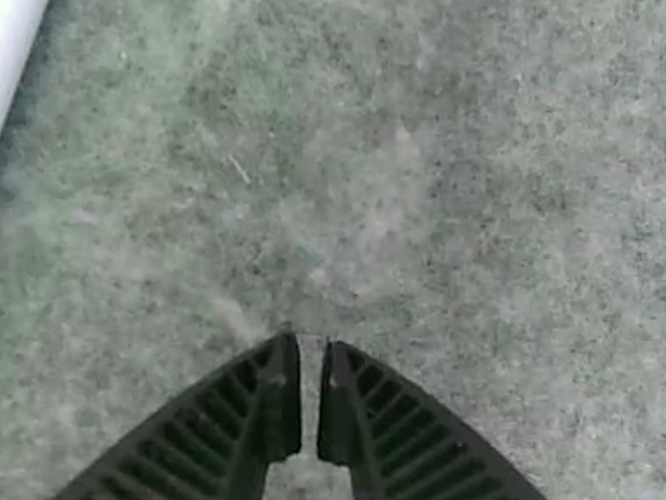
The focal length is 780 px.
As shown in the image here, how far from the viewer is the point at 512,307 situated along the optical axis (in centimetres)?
15.7

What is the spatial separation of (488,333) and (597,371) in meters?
0.026

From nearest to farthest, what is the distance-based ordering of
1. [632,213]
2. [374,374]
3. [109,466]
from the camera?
[109,466] < [374,374] < [632,213]

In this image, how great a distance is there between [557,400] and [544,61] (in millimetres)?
71

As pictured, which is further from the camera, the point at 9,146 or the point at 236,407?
the point at 9,146

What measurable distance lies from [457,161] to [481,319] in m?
0.032

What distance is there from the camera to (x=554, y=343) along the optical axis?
0.159 metres

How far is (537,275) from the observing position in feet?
0.522

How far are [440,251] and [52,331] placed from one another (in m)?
0.073

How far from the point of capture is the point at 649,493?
161 millimetres

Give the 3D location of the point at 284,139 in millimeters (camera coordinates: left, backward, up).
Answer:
(9, -149, 21)

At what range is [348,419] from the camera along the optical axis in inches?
4.55

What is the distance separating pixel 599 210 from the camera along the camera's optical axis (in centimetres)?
16.5

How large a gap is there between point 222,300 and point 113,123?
3.7cm

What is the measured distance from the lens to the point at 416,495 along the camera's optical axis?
0.311ft

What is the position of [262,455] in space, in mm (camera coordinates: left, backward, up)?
(10, -114, -30)

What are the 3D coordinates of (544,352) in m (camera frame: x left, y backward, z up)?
(-0.043, -0.158, -0.021)

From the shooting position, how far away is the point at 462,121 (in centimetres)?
15.9

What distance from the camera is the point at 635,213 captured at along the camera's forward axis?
16.7 cm

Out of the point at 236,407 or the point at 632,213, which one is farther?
the point at 632,213

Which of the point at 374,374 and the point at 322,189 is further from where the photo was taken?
the point at 322,189

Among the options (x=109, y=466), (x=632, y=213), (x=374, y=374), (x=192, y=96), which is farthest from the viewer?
(x=632, y=213)
